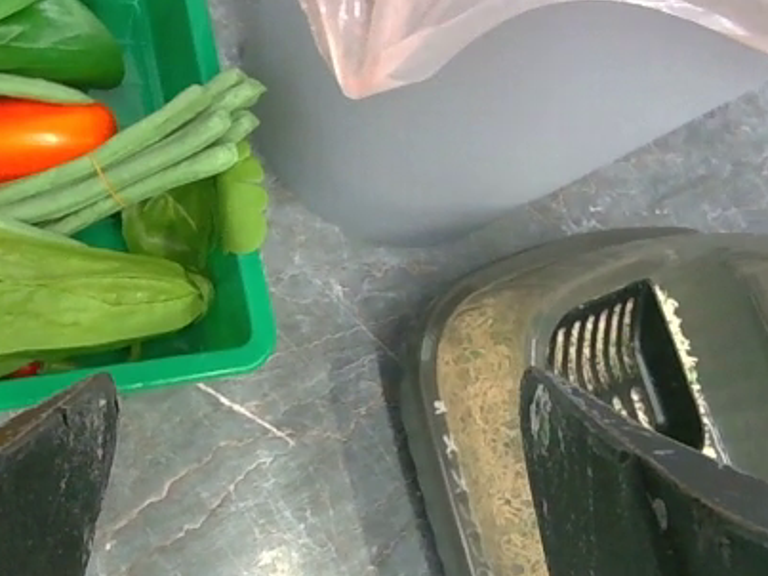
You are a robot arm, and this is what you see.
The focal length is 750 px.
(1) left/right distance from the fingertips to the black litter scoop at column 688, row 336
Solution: right 23.6 cm
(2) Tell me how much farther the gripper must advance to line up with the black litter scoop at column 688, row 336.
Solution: 20.5 cm
